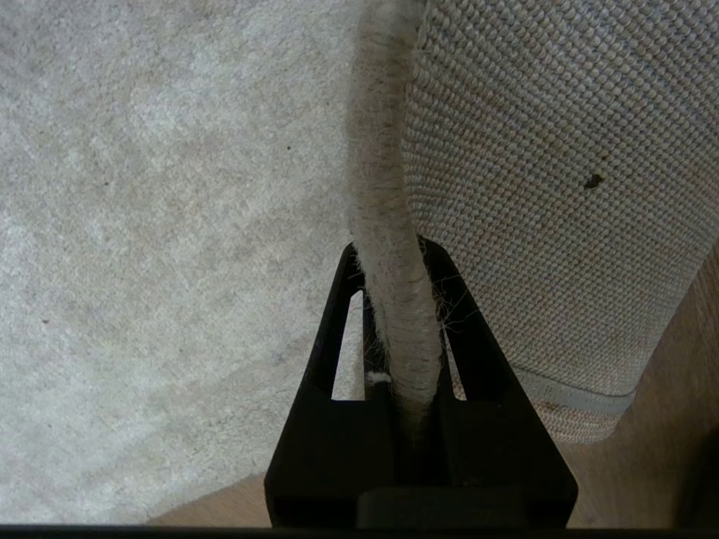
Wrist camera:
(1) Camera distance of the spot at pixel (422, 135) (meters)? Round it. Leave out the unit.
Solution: 0.13
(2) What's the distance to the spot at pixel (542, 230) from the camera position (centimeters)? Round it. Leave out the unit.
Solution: 16
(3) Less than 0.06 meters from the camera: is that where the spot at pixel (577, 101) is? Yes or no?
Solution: No
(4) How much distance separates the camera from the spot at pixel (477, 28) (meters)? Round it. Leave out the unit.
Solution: 0.12
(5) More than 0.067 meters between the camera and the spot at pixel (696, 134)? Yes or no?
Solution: Yes
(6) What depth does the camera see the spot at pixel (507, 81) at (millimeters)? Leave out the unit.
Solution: 128
